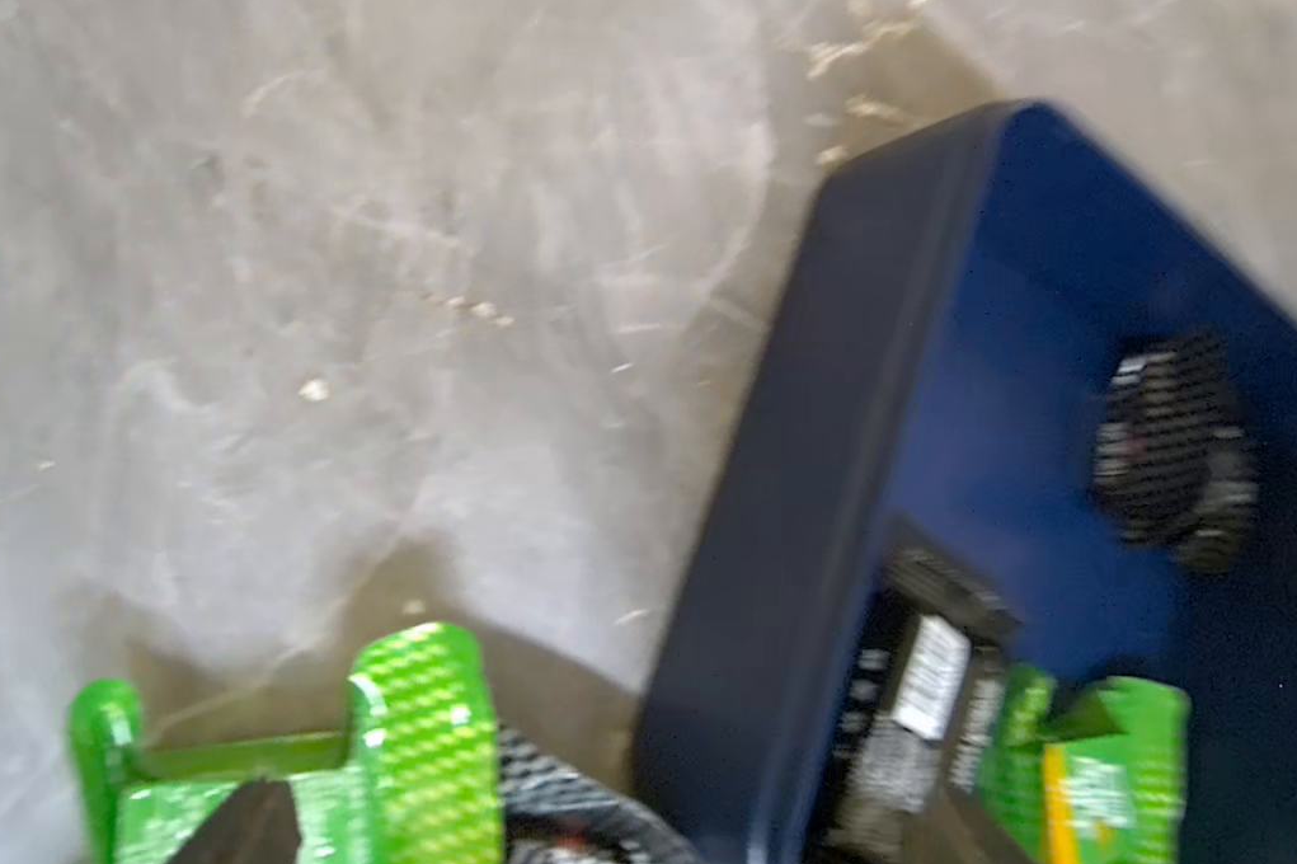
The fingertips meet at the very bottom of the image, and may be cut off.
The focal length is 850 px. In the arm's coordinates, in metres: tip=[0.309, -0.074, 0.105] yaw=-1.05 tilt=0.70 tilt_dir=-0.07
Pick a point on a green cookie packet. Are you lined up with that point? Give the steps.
Green cookie packet: pixel (1081, 776)
Where the gripper would land if lowered vertically: (405, 657)
Error right in the picture ~ 0.190 m
Error up in the picture ~ -0.049 m
Picture right, in the arm's axes = (cos(yaw), sin(yaw)) = (cos(-1.05), sin(-1.05)) = (0.498, -0.867)
Picture up, in the arm's axes = (-sin(yaw), cos(yaw)) = (0.867, 0.498)
Move = error right * picture right + error up * picture up = 0.190 * (0.498, -0.867) + (-0.049) * (0.867, 0.498) = (0.052, -0.189) m
New position = tip + move = (0.309, -0.074) + (0.052, -0.189) = (0.361, -0.263) m
Length of the move = sqrt(0.052**2 + (-0.189)**2) = 0.196 m
Lined up (within 0.02 m)? 0.196 >= 0.02, so no
